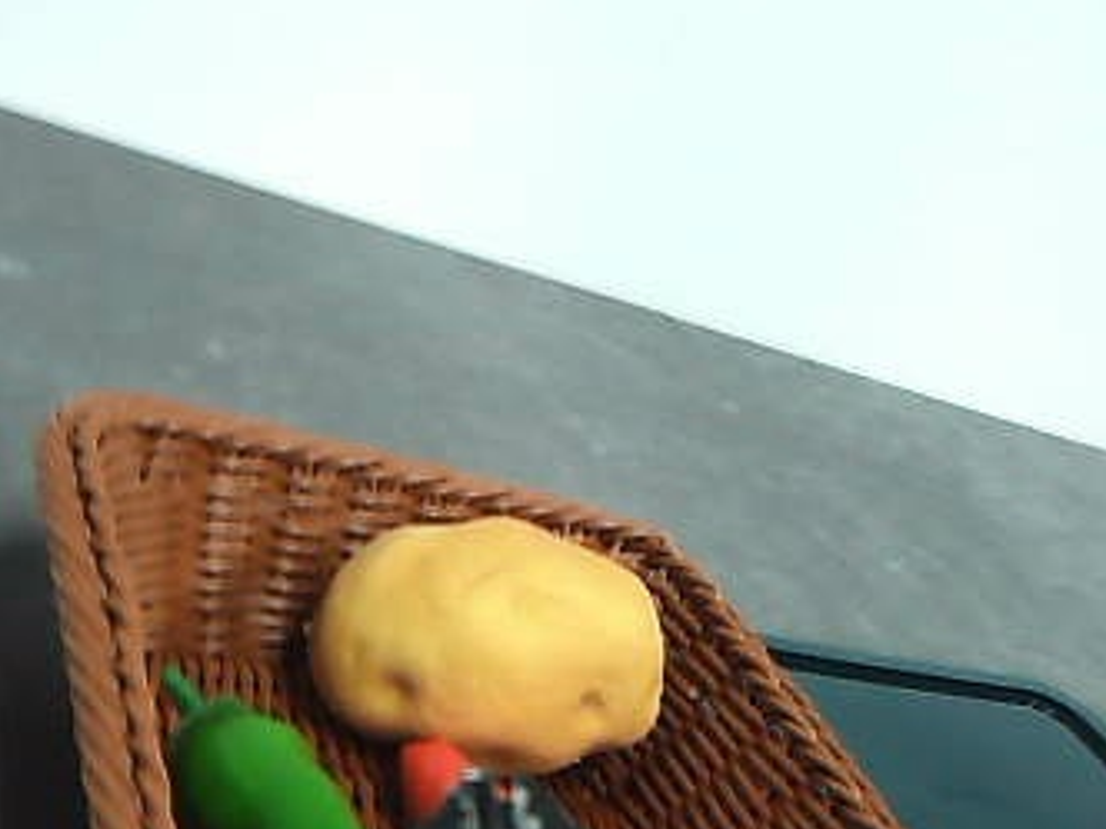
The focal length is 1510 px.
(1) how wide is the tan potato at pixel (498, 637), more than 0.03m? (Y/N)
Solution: Y
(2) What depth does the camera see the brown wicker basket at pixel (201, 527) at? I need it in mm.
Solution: 390mm
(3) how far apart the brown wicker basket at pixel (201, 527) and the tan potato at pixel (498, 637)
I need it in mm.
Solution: 87mm
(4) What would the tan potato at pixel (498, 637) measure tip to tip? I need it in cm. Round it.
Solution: 9cm
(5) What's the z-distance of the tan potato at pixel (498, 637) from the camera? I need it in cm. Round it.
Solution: 36cm
